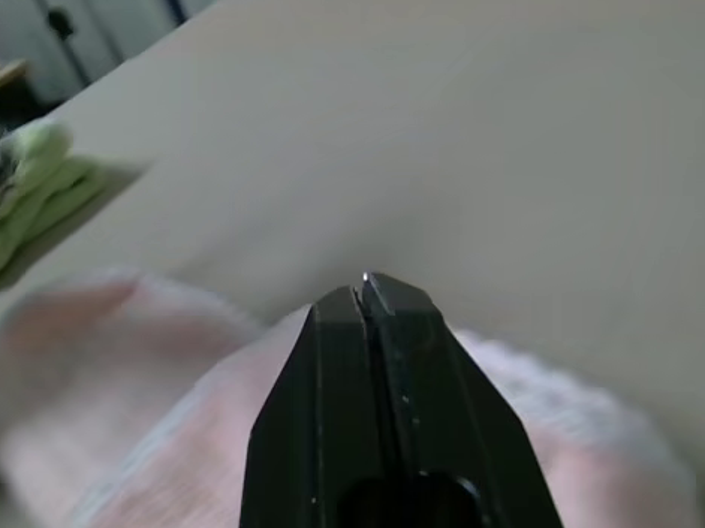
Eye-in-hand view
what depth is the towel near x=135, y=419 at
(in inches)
The towel near x=135, y=419 sits about 9.6 inches away.
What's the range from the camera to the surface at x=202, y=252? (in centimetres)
Roughly 34.3 centimetres from the viewpoint.
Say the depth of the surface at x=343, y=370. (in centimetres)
7.0 centimetres.
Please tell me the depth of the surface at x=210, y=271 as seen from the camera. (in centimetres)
Approximately 32.4 centimetres.
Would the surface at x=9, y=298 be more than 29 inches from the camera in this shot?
no
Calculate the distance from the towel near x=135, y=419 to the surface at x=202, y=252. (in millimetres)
Just about 123 millimetres.
